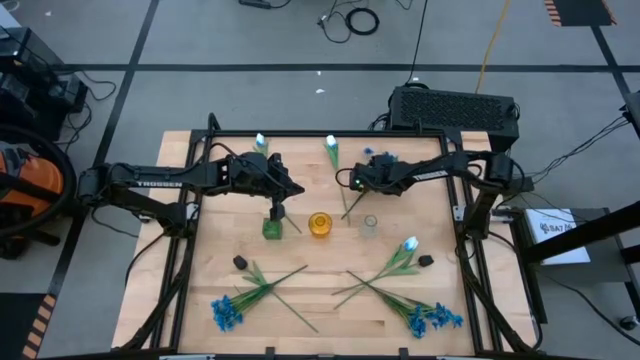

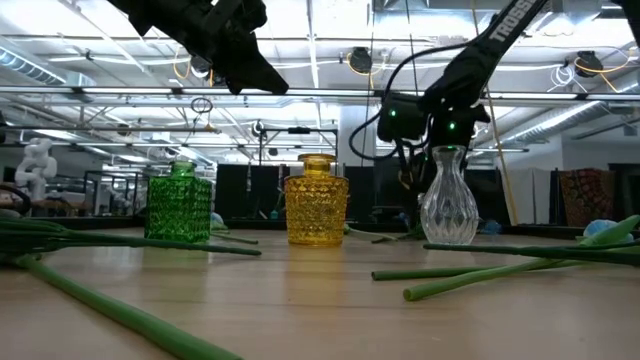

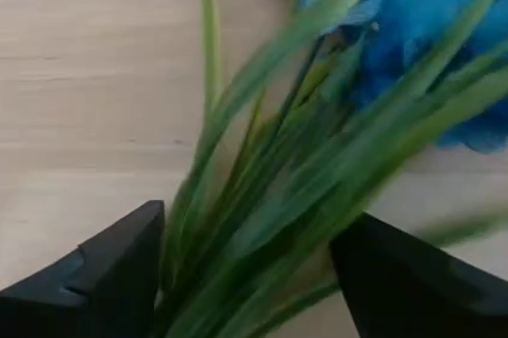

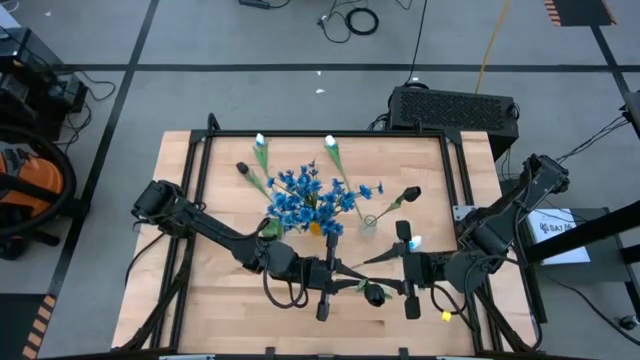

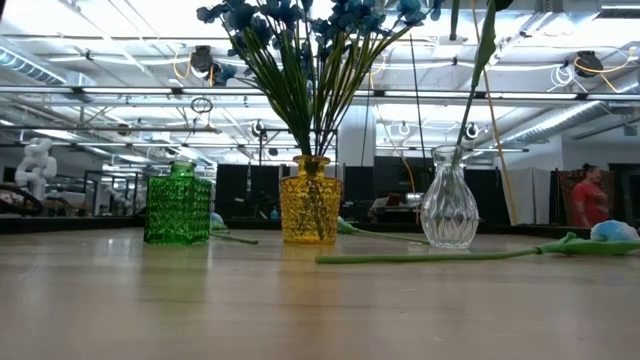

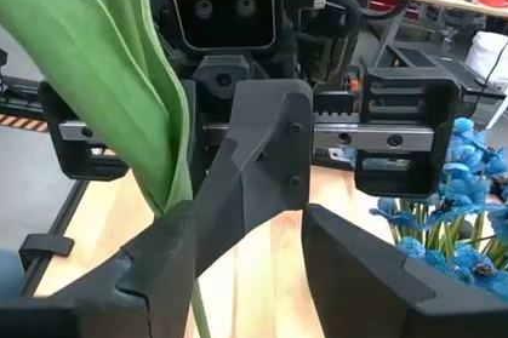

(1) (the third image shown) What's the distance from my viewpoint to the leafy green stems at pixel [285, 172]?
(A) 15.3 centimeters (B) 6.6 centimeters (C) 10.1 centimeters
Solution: C
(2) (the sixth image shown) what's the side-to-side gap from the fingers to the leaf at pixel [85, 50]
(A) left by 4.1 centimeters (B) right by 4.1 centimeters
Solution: A
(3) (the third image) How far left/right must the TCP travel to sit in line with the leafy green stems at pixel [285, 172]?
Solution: Right by 0.8 centimeters
